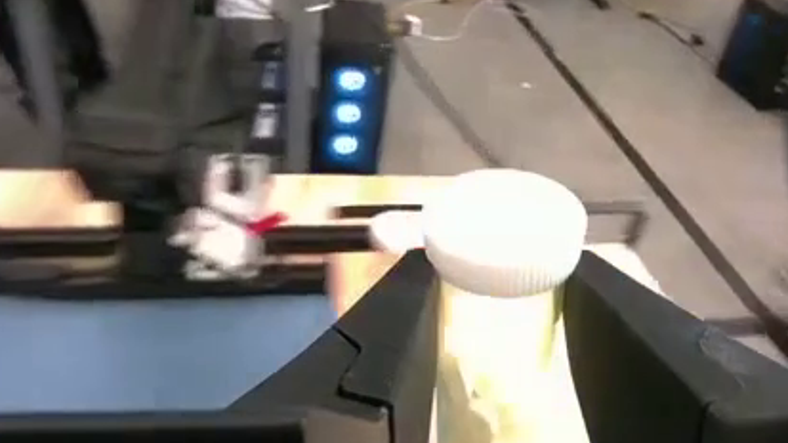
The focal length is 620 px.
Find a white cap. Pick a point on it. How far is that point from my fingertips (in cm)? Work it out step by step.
Where the fingertips would meet: pixel (516, 283), depth ≈ 10.9 cm
White cap: pixel (504, 220), depth ≈ 9.9 cm
Forward = object depth − fingertip depth = 9.9 − 10.9 = -1.0 cm
Right of the fingertips ≈ -0.3 cm
Down from the fingertips ≈ -1.2 cm
Straight-line distance = √(forward² + right² + down²) = √((-1.0)² + (-0.3)² + (-1.2)²) = 1.6 cm
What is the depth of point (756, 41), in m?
3.162
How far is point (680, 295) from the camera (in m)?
1.862
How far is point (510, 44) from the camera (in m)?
3.497
